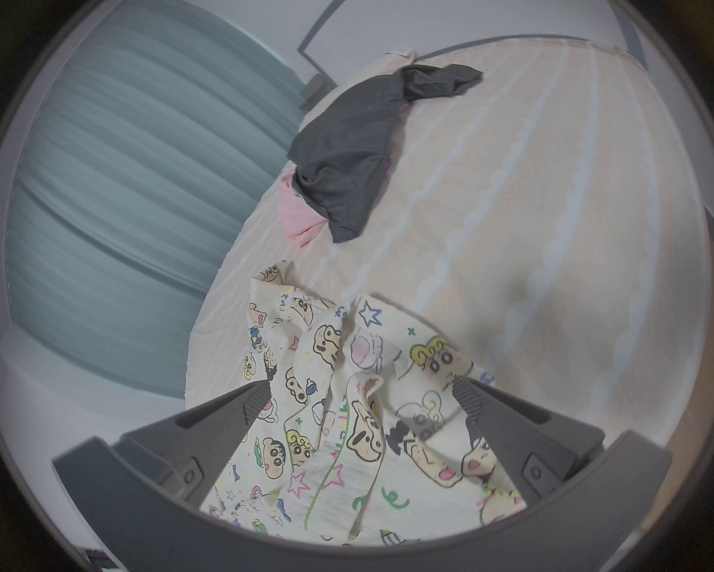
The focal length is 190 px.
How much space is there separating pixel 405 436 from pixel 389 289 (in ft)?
0.426

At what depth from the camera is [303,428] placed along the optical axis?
0.584ft

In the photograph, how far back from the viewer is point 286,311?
0.261 metres

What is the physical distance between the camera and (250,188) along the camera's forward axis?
1183mm

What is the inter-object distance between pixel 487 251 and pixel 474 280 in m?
0.028

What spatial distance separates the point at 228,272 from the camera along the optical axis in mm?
793

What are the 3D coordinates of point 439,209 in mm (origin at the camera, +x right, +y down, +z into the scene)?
(88, -81, 187)

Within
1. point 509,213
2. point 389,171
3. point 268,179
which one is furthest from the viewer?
point 268,179

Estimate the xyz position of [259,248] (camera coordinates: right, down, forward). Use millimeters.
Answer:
(-302, -116, 555)

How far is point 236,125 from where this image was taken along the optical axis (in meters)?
0.916

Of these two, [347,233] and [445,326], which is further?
[347,233]

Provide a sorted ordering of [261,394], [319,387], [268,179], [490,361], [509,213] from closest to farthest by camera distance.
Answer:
[261,394], [490,361], [509,213], [319,387], [268,179]

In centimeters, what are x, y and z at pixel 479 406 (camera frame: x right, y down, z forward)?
(5.2, 5.0, 6.4)

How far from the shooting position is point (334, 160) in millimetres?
253

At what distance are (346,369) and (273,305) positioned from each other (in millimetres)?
152

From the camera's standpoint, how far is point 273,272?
11.88 inches

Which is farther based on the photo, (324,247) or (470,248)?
(324,247)

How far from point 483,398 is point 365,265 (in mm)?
183

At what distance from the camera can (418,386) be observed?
0.133m

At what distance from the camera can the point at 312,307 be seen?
9.11 inches

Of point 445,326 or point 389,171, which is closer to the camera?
point 445,326

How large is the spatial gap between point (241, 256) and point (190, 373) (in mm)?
704

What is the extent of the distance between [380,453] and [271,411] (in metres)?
0.173
